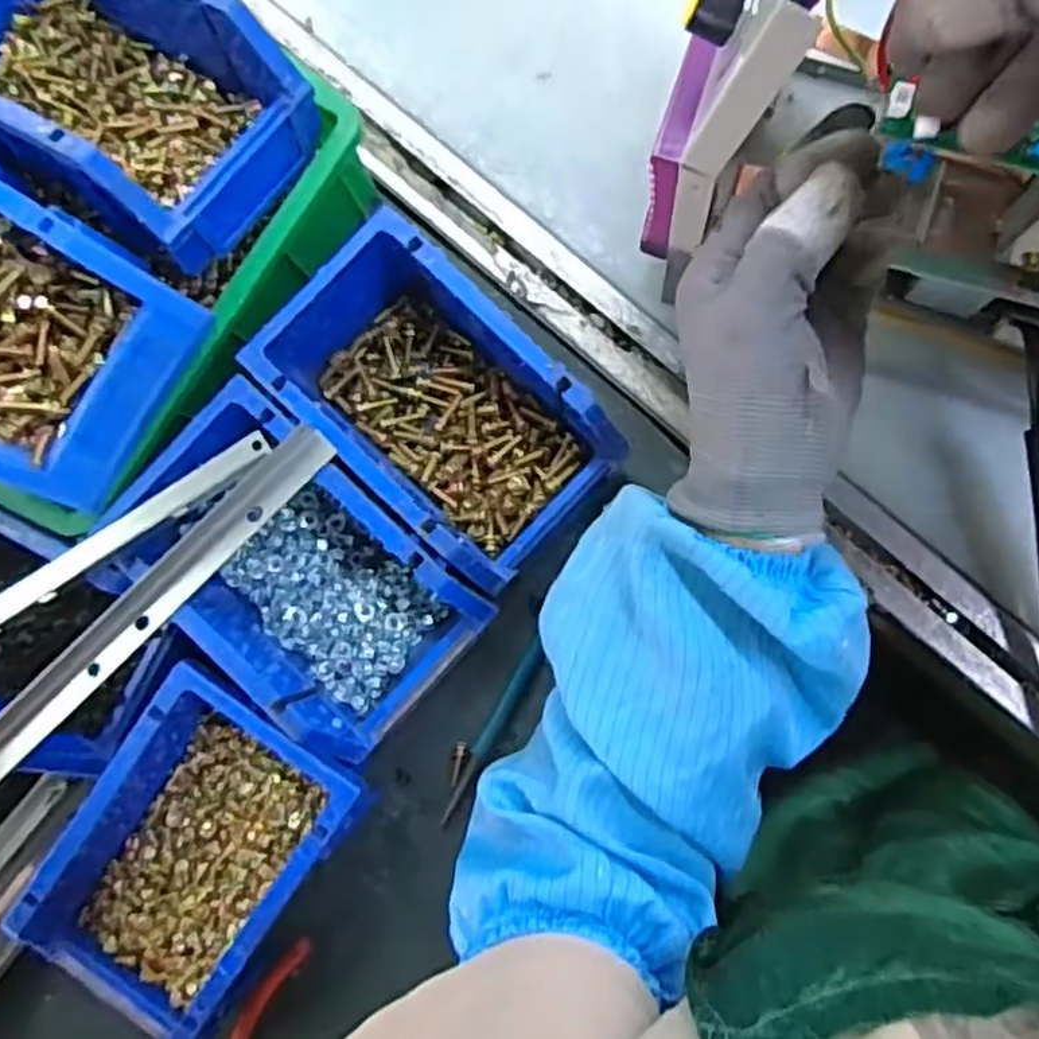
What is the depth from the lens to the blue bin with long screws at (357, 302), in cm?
39.6
